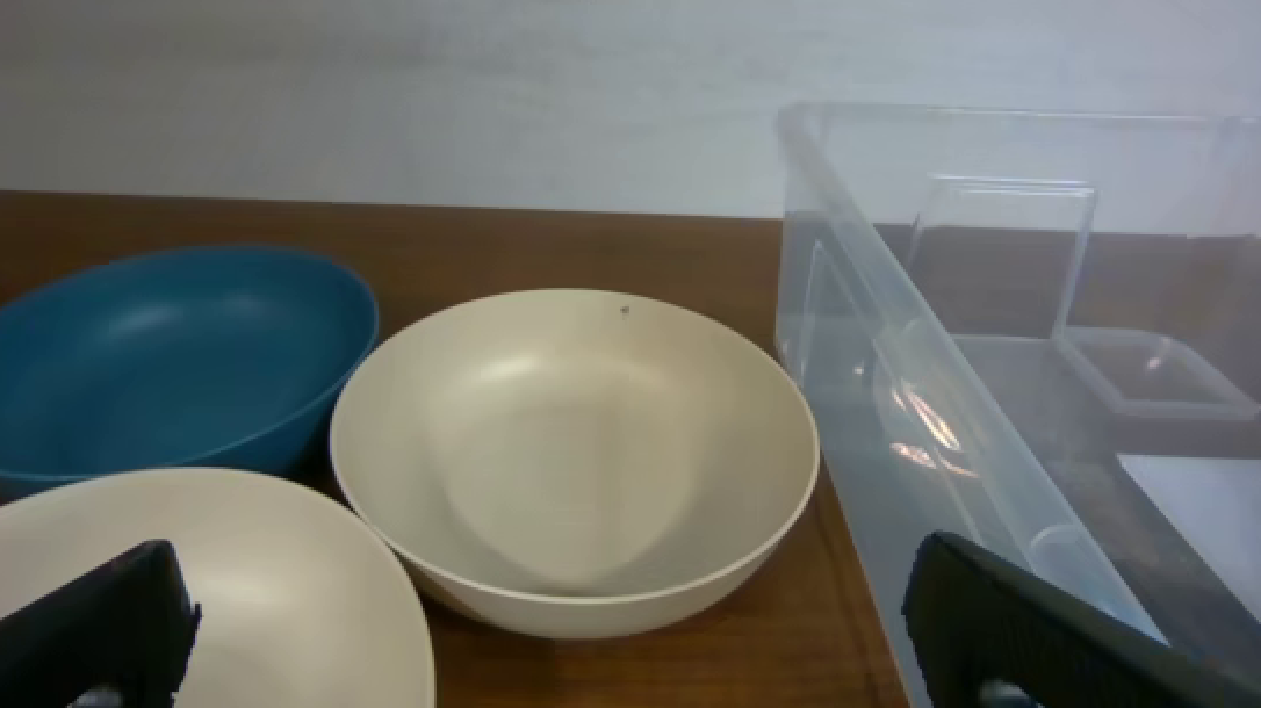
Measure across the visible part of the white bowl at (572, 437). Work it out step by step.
Actual size ≈ 18.4 cm
Opposite edges: (335, 464), (818, 464)
Size in pixels = 818 − 335 = 483 px
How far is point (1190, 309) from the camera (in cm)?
41.1
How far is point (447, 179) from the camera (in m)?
0.621
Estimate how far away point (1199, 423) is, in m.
0.383
